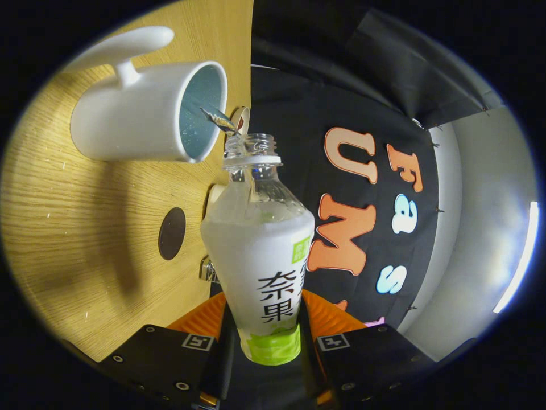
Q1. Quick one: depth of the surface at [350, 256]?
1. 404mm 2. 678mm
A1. 2

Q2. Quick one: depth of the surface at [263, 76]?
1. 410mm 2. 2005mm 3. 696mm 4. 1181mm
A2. 3

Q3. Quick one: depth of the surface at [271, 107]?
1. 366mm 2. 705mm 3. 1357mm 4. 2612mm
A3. 2

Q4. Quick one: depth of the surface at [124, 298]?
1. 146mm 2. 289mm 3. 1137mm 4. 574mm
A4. 1

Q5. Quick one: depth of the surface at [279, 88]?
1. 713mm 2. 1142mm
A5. 1

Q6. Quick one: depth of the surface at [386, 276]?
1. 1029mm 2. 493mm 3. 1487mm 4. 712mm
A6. 4

